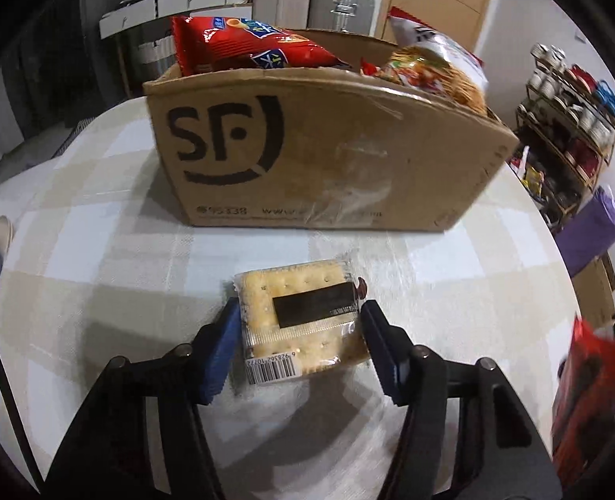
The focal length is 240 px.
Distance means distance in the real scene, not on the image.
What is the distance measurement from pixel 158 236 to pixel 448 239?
25.9cm

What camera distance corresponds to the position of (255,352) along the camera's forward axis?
110 mm

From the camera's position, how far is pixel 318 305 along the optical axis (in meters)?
0.125

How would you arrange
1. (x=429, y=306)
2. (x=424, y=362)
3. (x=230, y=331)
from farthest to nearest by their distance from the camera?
(x=429, y=306)
(x=230, y=331)
(x=424, y=362)

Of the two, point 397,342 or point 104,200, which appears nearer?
point 397,342

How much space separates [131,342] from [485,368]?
7.66 inches

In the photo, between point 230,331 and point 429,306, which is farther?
point 429,306

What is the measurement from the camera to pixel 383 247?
18.6 centimetres

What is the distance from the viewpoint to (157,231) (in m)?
0.173

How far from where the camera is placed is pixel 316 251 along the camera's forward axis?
17.6 cm

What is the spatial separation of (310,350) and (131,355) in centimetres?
12.0

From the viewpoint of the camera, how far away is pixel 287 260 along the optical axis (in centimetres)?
17.0

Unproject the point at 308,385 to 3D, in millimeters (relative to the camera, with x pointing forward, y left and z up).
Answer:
(126, -1, -79)

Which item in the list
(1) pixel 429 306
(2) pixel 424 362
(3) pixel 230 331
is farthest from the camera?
(1) pixel 429 306

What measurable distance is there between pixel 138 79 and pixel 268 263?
81.88 inches

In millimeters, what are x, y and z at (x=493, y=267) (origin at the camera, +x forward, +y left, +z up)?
(192, -188, -19)

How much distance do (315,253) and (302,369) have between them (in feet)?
0.288

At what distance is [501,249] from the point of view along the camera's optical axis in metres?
0.207

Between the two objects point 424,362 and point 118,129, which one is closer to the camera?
point 424,362

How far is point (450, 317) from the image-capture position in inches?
6.24

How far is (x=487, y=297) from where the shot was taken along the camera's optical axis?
171 mm

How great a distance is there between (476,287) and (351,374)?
137mm

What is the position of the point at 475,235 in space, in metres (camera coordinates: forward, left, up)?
(0.213, -0.179, 0.014)
